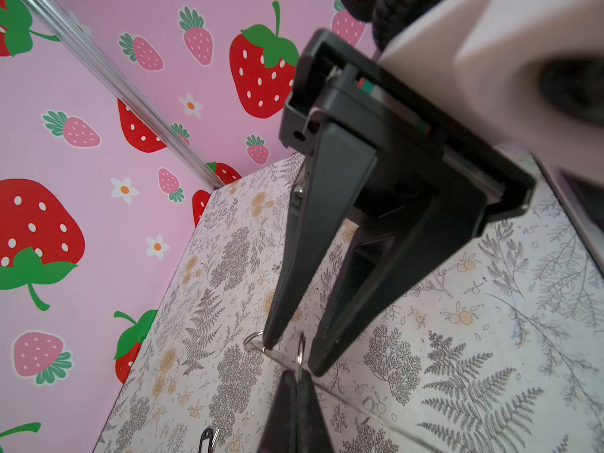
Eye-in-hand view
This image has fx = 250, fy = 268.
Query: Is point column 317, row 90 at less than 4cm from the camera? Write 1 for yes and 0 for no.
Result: 0
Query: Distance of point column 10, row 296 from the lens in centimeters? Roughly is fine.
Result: 41
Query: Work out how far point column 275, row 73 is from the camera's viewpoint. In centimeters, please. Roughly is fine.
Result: 58
